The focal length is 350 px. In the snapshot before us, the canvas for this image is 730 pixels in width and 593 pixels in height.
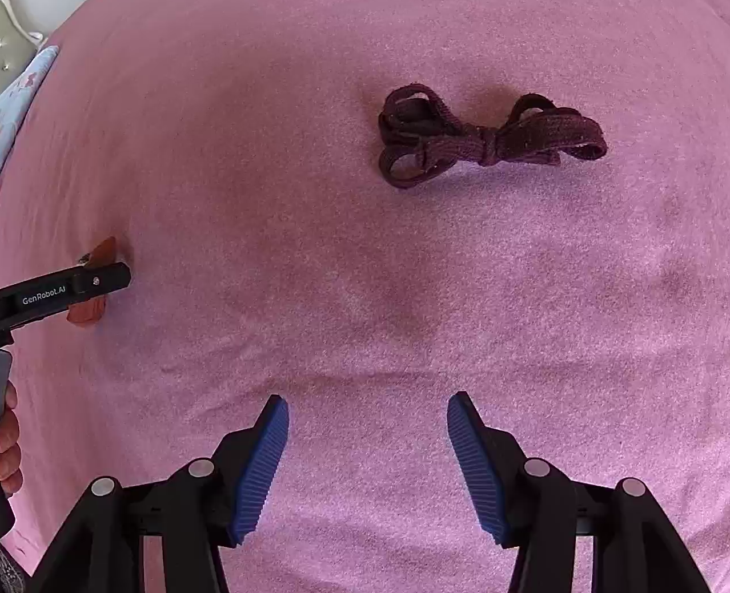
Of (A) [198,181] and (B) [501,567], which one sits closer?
(B) [501,567]

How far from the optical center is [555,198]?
0.457ft

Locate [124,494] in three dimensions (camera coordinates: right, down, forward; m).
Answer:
(-0.060, 0.048, 0.061)

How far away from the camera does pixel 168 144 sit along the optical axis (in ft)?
0.738

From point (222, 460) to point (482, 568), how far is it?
0.437ft

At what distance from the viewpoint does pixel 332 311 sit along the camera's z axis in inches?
6.39

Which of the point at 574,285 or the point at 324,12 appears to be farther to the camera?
the point at 324,12

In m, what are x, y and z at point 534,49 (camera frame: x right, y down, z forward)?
(0.099, -0.147, 0.150)

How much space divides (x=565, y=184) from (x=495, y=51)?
0.094 metres

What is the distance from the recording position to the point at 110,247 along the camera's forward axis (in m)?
0.211

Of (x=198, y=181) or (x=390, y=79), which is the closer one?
(x=390, y=79)

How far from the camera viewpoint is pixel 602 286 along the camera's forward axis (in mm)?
128

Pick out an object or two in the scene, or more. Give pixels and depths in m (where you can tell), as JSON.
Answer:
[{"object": "dark maroon knotted strap", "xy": [488, 141], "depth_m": 0.133}, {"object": "sock", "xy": [88, 311], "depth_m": 0.202}, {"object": "pale floral pillow", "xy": [8, 107]}]

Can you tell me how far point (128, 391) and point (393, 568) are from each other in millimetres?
207

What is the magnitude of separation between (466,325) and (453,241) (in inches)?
1.48

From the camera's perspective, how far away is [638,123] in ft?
0.420

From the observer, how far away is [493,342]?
139mm

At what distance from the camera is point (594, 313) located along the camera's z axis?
127 mm
